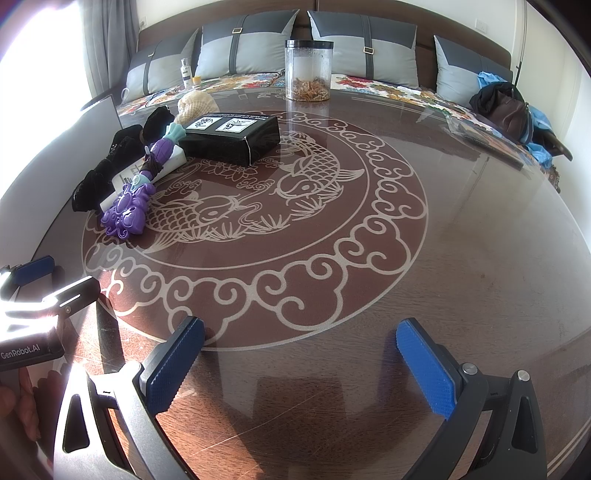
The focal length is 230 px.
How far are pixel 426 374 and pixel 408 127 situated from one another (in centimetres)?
34.4

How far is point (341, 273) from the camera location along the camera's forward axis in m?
0.14

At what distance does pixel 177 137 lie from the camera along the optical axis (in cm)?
18.5

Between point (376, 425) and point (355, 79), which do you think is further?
point (355, 79)

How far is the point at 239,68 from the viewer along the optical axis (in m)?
0.86

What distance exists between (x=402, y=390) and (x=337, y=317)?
54mm

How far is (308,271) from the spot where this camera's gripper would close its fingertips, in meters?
0.03

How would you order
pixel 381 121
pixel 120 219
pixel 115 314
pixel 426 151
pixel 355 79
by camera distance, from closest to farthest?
pixel 115 314 → pixel 120 219 → pixel 426 151 → pixel 381 121 → pixel 355 79

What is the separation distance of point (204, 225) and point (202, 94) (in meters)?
0.22

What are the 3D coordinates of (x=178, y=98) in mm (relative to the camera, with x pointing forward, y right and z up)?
(699, -513, 661)

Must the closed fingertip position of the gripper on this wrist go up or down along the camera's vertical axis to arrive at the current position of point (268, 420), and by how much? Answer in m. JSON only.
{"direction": "down", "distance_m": 0.043}

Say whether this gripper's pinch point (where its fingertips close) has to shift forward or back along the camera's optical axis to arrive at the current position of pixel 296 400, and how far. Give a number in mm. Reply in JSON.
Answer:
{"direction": "back", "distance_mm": 36}

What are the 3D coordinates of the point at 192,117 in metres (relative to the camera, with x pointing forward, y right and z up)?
(0.229, -0.135, 0.173)

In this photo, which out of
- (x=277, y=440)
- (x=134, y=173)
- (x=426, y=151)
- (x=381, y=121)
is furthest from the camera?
(x=381, y=121)

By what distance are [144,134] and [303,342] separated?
1.036ft

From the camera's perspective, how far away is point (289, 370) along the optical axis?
0.10 meters

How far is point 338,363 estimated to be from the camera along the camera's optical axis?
0.342ft

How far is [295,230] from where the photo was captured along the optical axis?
0.15 m

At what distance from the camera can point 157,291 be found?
12.6 cm

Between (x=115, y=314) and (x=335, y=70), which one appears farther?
(x=335, y=70)

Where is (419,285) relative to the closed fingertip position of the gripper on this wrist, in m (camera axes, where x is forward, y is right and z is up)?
(0.000, 0.075, 0.016)

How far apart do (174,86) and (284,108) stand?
1209mm

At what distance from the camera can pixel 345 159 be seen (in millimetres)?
211

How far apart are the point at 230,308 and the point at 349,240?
0.286ft

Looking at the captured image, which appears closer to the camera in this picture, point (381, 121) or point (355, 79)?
point (381, 121)

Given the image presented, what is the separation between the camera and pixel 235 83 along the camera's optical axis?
0.74m

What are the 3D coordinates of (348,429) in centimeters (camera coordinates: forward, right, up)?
(8.3, 2.3, -8.5)
